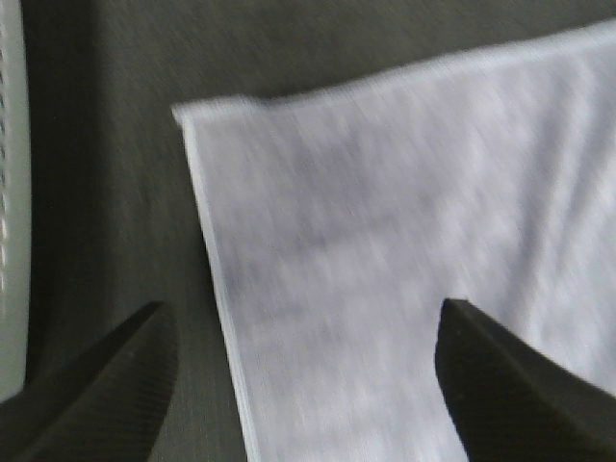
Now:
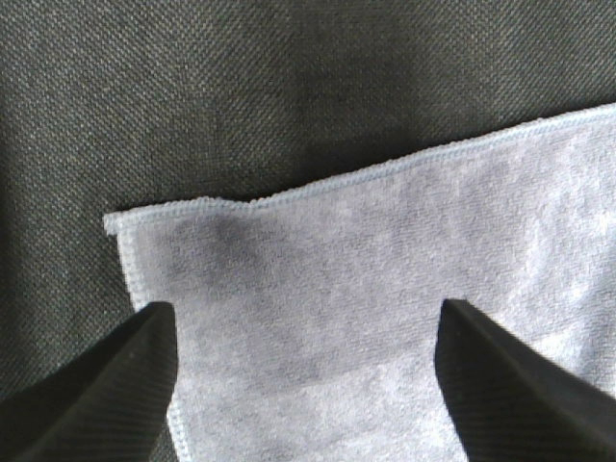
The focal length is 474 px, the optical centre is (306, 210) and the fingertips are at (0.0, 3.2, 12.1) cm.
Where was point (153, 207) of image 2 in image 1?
[205, 99]
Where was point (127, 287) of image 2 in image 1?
[189, 167]
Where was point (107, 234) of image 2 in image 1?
[173, 118]
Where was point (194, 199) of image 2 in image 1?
[233, 95]
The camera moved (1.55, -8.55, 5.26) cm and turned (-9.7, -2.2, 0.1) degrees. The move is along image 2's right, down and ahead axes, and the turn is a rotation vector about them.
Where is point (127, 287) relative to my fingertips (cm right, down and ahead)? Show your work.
Match in image 1: (189, 167)
Lens distortion: small
With the camera's turn undone = (189, 167) rotated by (9.7, 2.2, -0.1) degrees = (205, 85)
Shift in y = 85 - 287 = -202 px
Pixels from centre = 85 - 210 = -125 px
Depth = (focal length * move down - pixels from centre * move ahead) / shift = (474 * (-8.55) - (-125) * 5.26) / (-202) = (-4052.7 - (-657.5)) / (-202) = -3395.2 / (-202) = 16.8 cm
Right of the camera = (x - centre x) * depth / focal length = (127 - 306) * 16.8 / 474 = -6.3 cm
Down from the camera = (y - centre y) * depth / focal length = (287 - 210) * 16.8 / 474 = 2.7 cm
Offset = (right, down, depth) - fingertips = (-6.3, 2.7, 16.8) - (0.0, 3.2, 12.1) = (-6.3, -0.5, 4.7) cm
Would the fingertips close on that exact spot? no
